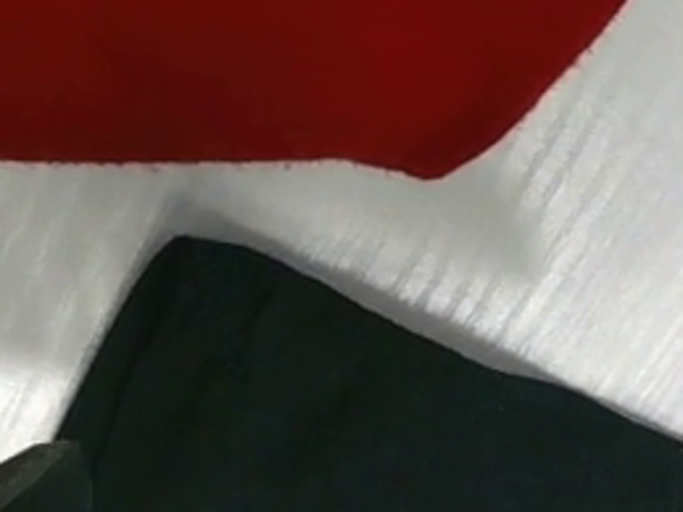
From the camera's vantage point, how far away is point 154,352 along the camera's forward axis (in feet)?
0.547

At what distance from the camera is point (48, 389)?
6.53 inches

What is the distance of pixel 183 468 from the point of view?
0.577 feet

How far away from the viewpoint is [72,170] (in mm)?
154

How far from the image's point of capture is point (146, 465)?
0.174m

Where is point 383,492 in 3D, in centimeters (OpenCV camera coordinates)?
(0.7, 3.9, 18.4)

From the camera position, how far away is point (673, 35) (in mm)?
162

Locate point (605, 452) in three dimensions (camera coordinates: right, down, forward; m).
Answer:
(0.045, 0.033, 0.189)

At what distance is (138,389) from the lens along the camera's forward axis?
0.168 metres

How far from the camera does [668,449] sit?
0.191 meters

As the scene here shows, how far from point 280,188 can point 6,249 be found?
1.49 inches

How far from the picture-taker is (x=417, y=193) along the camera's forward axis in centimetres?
16.4

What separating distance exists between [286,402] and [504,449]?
3.8 cm

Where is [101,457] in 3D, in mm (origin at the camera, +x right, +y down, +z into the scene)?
(-36, 31, 172)

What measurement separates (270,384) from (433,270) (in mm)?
30
